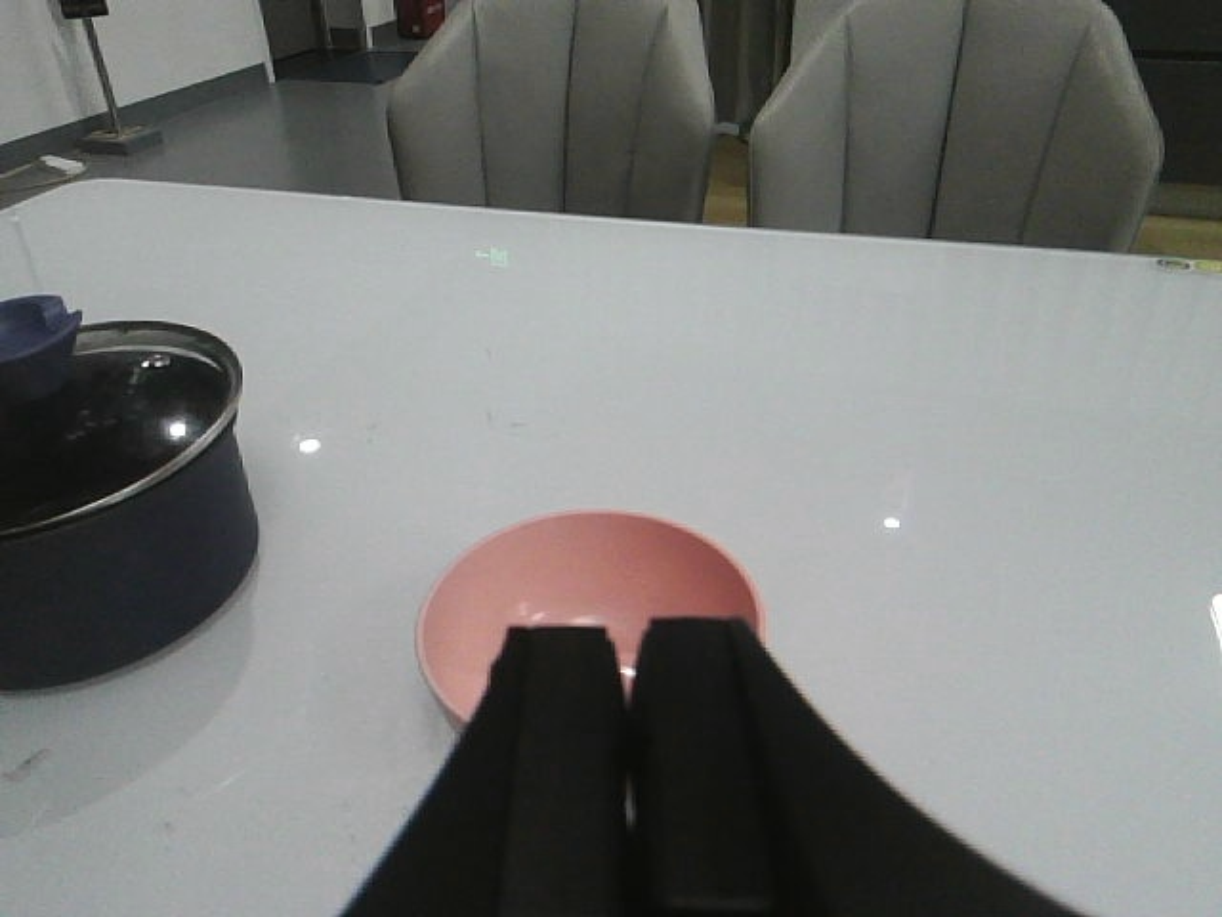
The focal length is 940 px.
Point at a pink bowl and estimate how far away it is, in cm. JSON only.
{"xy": [613, 572], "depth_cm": 42.3}
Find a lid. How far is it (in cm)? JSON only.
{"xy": [146, 396], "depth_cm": 45.3}
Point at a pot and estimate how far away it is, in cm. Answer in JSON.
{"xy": [128, 526], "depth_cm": 39.0}
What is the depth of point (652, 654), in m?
0.102
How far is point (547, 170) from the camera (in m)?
1.410
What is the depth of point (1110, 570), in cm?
47.2
